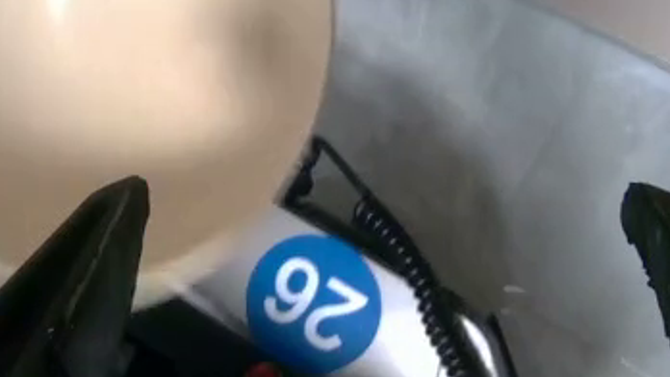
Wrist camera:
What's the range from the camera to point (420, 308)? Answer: 41.0 cm
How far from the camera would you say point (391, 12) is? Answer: 66.5 cm
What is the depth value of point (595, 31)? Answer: 49.9 cm
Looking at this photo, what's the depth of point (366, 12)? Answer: 67.1 cm
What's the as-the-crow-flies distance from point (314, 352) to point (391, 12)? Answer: 38.2 cm
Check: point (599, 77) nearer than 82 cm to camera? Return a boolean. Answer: true
